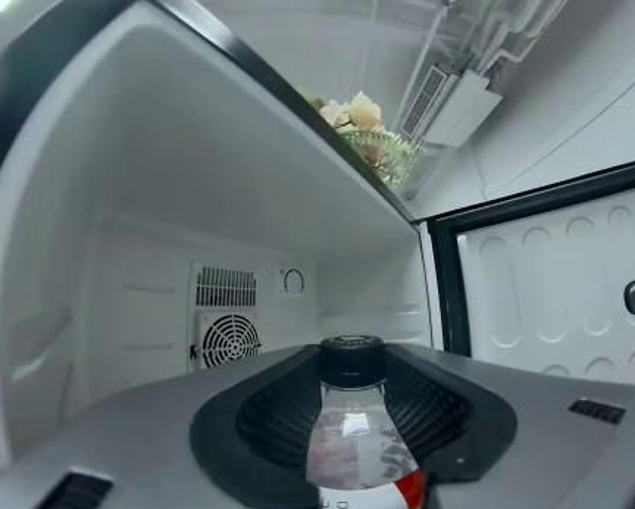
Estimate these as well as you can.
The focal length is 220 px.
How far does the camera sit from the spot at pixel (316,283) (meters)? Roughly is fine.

It's about 0.43 m away.

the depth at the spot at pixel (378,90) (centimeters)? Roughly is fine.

222 cm, roughly.

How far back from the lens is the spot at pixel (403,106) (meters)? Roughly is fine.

Depth: 1.93 m.

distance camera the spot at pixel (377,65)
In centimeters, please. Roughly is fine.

Around 190 cm.

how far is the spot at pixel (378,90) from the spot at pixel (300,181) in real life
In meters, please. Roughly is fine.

~2.93 m

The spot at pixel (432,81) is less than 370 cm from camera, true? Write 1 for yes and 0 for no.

1

